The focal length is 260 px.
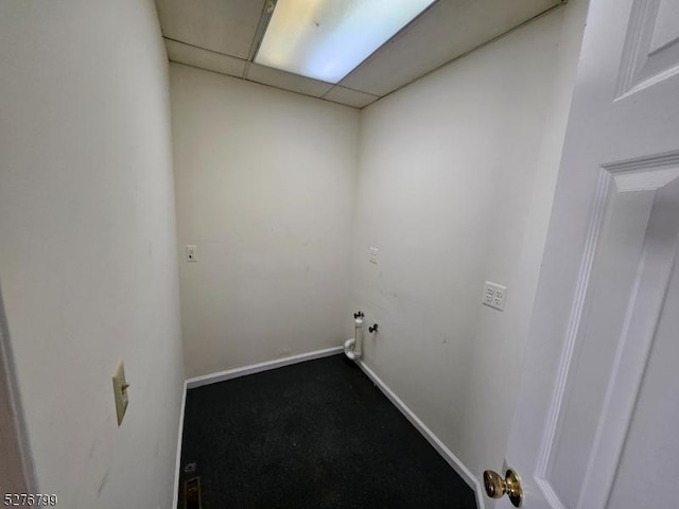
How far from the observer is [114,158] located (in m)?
0.66

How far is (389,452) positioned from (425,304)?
3.19 feet

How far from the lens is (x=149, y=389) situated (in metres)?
0.92

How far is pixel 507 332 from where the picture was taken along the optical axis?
1.29 metres

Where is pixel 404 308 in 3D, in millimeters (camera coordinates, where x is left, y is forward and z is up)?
(-488, 1973, -400)

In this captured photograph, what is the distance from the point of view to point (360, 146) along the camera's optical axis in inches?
94.8

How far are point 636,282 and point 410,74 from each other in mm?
1783

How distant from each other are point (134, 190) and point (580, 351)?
1217mm

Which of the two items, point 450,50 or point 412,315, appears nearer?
point 450,50

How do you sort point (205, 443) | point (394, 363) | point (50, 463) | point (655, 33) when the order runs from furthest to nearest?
point (394, 363) → point (205, 443) → point (655, 33) → point (50, 463)

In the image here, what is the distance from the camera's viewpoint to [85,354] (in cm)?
46

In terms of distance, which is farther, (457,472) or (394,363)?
(394,363)

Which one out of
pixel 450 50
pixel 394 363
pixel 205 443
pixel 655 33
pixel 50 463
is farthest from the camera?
pixel 394 363

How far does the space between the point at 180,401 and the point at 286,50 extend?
7.90 feet

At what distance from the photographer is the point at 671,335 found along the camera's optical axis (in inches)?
14.3

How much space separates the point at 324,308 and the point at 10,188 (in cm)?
243

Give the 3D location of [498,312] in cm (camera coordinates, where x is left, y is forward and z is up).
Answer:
(-81, 135, -30)

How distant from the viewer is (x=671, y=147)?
0.37 meters

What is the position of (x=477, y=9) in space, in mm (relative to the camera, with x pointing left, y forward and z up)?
(-592, 1129, 1051)

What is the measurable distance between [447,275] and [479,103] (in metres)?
0.96

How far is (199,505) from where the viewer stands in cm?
136

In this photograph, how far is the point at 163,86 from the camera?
4.87 ft

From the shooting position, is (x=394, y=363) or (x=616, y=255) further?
(x=394, y=363)
